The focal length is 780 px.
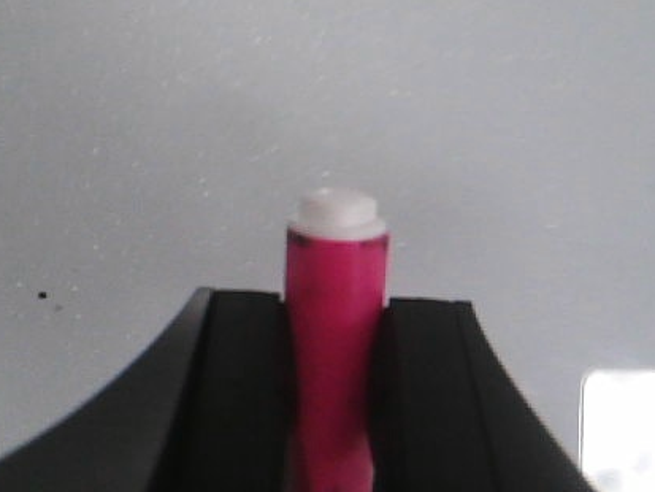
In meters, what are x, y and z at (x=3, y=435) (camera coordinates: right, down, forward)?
(-0.066, 0.038, 0.164)

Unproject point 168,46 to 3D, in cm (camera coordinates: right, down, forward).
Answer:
(-3.1, -3.9, 15.2)

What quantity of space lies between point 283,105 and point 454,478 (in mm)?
94

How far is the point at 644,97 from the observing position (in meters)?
0.153

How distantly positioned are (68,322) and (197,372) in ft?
0.246

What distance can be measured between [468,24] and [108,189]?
79 millimetres

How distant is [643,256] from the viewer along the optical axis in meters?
0.158

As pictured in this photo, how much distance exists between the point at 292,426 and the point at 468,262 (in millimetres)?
64

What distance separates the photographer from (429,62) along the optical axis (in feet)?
0.499

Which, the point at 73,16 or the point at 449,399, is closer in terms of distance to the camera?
the point at 449,399

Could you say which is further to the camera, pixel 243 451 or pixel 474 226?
pixel 474 226

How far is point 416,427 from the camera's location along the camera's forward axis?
3.35 inches

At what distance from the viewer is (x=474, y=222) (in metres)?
0.157

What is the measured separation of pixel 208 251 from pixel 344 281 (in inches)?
2.38

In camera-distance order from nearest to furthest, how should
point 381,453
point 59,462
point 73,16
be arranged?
1. point 59,462
2. point 381,453
3. point 73,16

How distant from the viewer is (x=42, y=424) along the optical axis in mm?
164

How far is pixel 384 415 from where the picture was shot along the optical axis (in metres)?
0.098

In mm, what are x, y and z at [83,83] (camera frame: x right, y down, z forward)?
(-48, -32, 153)

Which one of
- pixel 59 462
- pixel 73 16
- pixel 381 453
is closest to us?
pixel 59 462

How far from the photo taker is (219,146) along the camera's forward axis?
155 mm

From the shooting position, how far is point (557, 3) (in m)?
0.150

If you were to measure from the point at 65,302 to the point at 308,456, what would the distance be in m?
0.073
